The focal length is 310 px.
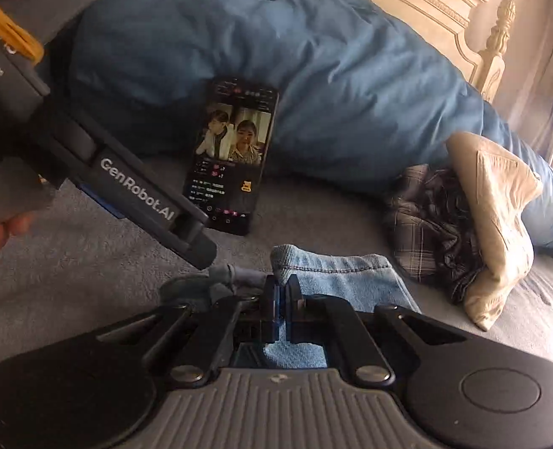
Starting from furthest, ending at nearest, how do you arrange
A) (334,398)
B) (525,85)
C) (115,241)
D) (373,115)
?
(525,85)
(373,115)
(115,241)
(334,398)

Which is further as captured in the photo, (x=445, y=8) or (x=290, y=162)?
(x=445, y=8)

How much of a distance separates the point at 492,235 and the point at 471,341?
0.905 feet

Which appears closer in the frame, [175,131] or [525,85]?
[175,131]

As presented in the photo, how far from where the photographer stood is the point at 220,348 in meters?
0.07

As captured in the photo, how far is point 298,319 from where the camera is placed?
96mm

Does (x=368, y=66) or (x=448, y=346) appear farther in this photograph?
(x=368, y=66)

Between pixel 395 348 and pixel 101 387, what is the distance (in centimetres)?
6.7

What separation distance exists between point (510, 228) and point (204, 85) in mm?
415

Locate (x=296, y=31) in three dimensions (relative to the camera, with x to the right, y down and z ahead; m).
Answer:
(0.023, -0.222, 0.316)

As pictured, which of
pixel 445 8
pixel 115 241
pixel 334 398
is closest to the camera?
pixel 334 398

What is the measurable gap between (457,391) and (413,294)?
0.27 metres

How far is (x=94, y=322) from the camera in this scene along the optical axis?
167mm

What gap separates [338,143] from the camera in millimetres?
357

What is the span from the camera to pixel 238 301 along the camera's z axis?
97 mm

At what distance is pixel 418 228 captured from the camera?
1.055 ft

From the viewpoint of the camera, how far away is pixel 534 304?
0.34 meters

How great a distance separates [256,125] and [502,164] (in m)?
0.31

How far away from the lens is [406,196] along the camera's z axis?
1.107ft

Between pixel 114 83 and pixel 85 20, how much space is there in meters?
0.10

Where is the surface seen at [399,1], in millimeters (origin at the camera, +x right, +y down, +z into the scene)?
(397, -715, 774)

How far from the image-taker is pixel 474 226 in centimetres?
29.0

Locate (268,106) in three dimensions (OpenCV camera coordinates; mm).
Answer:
(-9, -125, 319)
